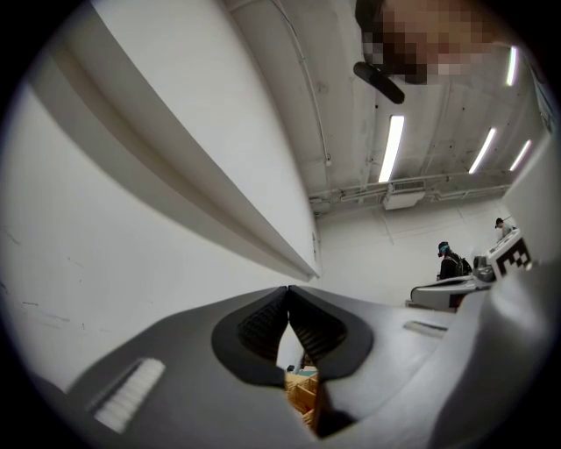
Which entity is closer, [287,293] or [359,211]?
[287,293]

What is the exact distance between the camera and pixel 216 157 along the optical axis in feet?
1.172

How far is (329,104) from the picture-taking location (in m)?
1.430

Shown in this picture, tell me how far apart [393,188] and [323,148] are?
189.1 cm

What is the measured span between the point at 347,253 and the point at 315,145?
2.477 m

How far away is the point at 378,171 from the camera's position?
247.2 centimetres

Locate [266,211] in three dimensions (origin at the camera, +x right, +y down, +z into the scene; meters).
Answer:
(-0.082, -0.055, 0.644)

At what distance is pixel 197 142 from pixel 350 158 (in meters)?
2.611

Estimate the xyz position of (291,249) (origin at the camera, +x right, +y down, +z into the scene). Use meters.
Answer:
(0.069, 0.209, 1.025)

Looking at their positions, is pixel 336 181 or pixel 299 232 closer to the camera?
pixel 299 232

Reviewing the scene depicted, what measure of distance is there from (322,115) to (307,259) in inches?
79.97

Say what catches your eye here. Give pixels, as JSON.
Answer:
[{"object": "wicker box", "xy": [301, 393]}]

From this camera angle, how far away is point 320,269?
2854mm

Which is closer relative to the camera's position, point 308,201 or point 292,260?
point 292,260

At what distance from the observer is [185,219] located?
0.400m

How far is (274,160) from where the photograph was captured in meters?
0.927

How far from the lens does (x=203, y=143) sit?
1.011 ft

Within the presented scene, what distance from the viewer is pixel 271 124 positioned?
1007mm
